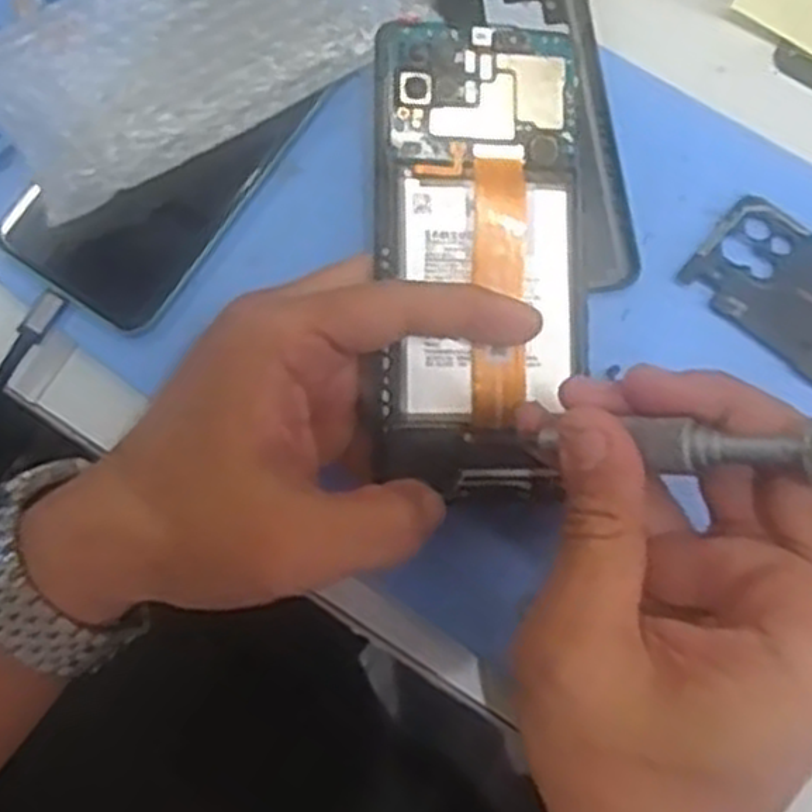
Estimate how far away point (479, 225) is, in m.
0.337
